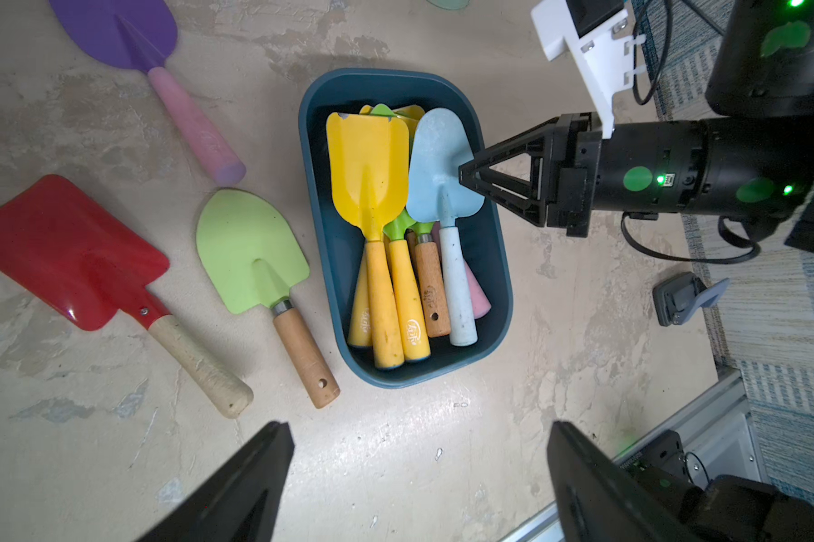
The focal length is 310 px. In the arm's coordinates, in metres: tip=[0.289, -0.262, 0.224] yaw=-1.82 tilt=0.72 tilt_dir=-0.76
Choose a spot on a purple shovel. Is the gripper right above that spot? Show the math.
Purple shovel: pixel (125, 32)
Spot straight below the gripper: (345, 366)
Gap right in the picture: about -0.169 m
Gap up in the picture: about 0.242 m
Picture right, in the arm's axes = (cos(yaw), sin(yaw)) = (cos(-1.82), sin(-1.82)) = (-0.247, -0.969)
Picture up, in the arm's axes = (-sin(yaw), cos(yaw)) = (0.969, -0.247)
Move = gap right * picture right + gap up * picture up = -0.169 * (-0.247, -0.969) + 0.242 * (0.969, -0.247) = (0.276, 0.104) m
Target = tip + move = (0.289, -0.262) + (0.276, 0.104) = (0.565, -0.158) m
Distance to move = sqrt(0.276^2 + 0.104^2) = 0.295 m
Lined up (within 0.02 m)? 0.295 >= 0.02, so no
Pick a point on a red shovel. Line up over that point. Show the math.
Red shovel: pixel (71, 252)
Spot straight below the gripper: (345, 366)
Gap right in the picture: about -0.180 m
Gap up in the picture: about 0.076 m
Picture right, in the arm's axes = (cos(yaw), sin(yaw)) = (cos(-1.82), sin(-1.82)) = (-0.247, -0.969)
Picture up, in the arm's axes = (-sin(yaw), cos(yaw)) = (0.969, -0.247)
Move = gap right * picture right + gap up * picture up = -0.180 * (-0.247, -0.969) + 0.076 * (0.969, -0.247) = (0.118, 0.156) m
Target = tip + move = (0.289, -0.262) + (0.118, 0.156) = (0.407, -0.106) m
Distance to move = sqrt(0.118^2 + 0.156^2) = 0.196 m
Lined up to begin with (within 0.02 m)? 0.196 >= 0.02, so no
